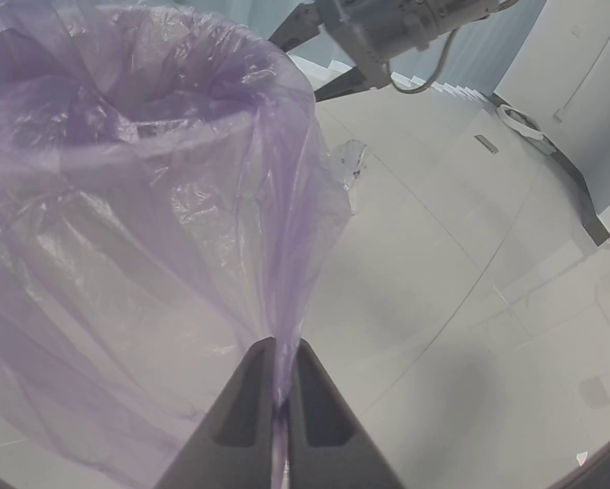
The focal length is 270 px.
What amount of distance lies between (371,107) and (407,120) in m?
0.149

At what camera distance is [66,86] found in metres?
0.147

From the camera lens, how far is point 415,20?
0.172 m

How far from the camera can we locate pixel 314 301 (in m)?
0.339

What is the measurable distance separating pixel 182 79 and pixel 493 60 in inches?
89.90

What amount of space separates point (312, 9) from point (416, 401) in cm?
43.5

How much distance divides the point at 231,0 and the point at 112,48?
0.480 m

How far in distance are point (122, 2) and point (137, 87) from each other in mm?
76

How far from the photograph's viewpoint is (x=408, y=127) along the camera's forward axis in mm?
779

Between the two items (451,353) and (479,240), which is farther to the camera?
(479,240)

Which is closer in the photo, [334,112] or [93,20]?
[93,20]

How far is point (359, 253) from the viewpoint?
41.1 cm

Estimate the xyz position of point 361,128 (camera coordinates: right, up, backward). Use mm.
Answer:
(155, 298, -656)

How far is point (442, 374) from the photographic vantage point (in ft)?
1.128

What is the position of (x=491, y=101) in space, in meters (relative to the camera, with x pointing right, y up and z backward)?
(1.704, 1.186, -1.914)

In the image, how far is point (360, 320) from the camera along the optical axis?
346 mm

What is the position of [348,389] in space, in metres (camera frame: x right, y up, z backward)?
(0.052, -0.166, -0.292)

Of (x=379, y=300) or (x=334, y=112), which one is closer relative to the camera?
(x=379, y=300)

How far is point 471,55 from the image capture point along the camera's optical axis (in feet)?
4.108

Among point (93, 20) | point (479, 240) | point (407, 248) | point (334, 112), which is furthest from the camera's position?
point (334, 112)

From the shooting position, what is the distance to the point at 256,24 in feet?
1.872

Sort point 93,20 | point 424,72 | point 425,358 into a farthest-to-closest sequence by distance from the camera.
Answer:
point 424,72, point 425,358, point 93,20

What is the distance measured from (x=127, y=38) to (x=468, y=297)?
0.590 m
